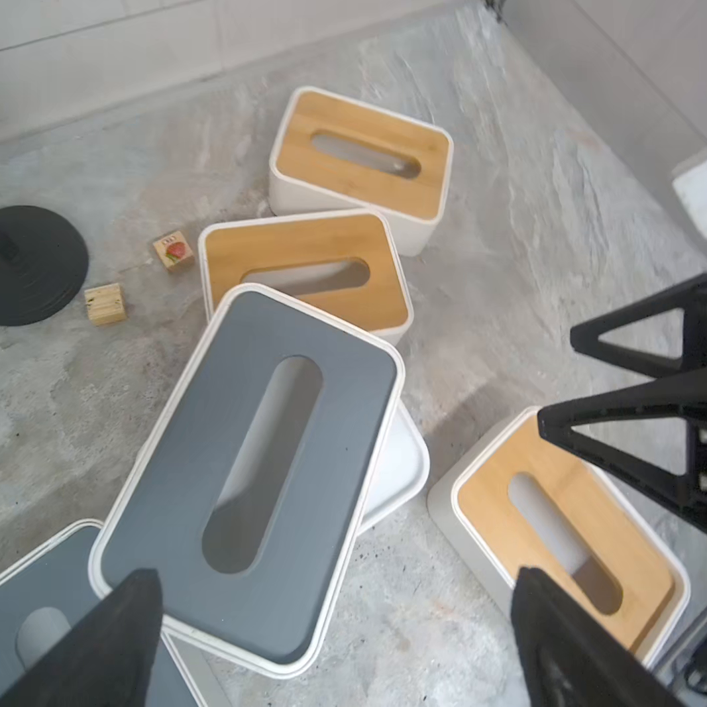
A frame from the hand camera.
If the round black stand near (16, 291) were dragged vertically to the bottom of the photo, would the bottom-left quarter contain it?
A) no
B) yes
B
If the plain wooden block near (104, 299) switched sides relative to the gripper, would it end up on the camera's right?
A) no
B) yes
B
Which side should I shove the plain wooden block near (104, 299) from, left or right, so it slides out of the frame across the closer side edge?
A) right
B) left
A
